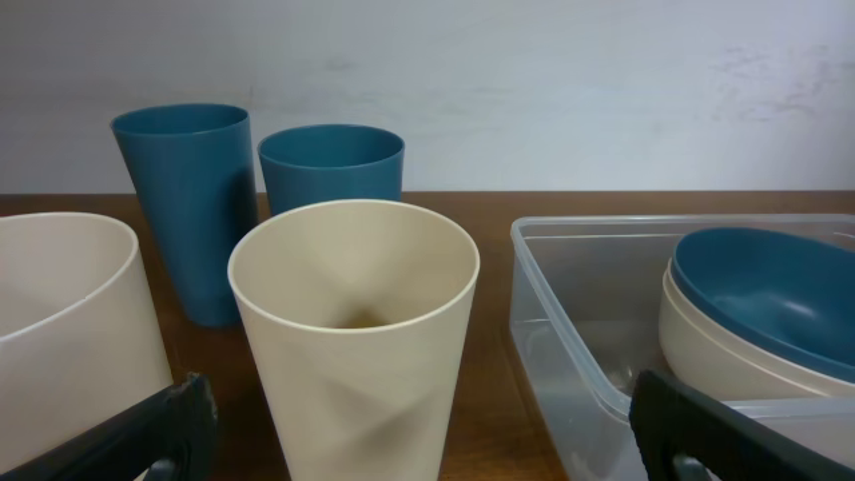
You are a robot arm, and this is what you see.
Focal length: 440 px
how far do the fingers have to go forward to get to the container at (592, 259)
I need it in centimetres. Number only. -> 24.5
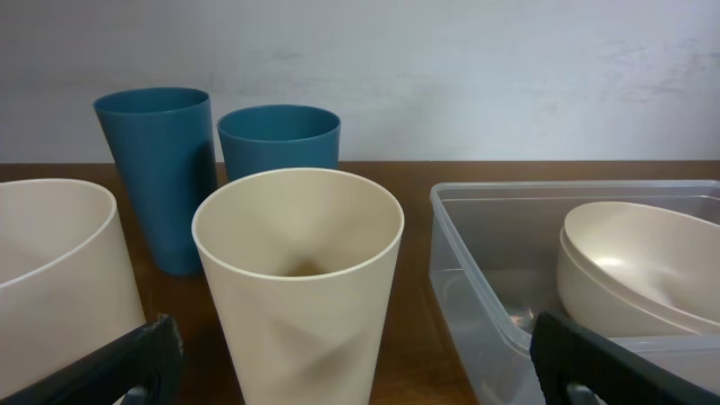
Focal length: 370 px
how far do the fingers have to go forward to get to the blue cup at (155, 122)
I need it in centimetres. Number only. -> 20.7
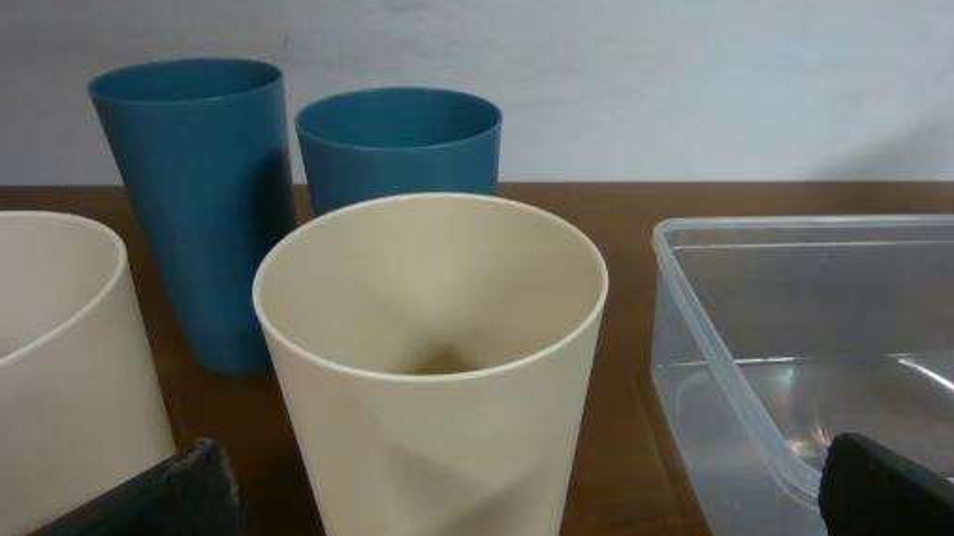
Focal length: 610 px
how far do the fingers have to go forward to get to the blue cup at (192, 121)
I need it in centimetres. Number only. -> 20.7
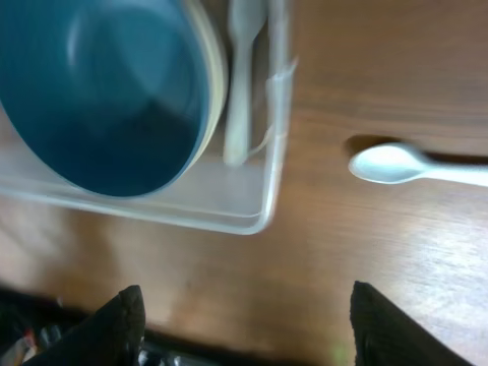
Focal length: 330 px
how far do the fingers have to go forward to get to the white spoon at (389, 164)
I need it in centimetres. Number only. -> 18.7
